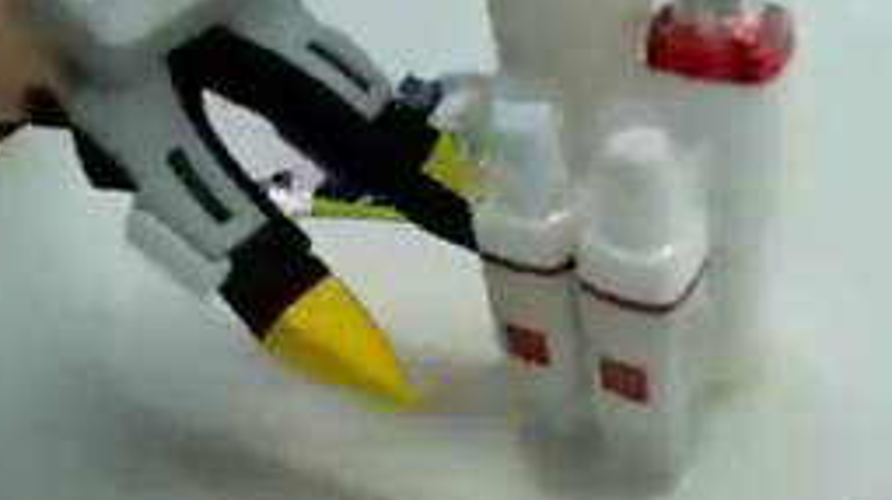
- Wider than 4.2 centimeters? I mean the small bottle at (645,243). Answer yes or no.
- No
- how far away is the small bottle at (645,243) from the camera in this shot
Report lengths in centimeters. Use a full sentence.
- The small bottle at (645,243) sits 17 centimeters from the camera.
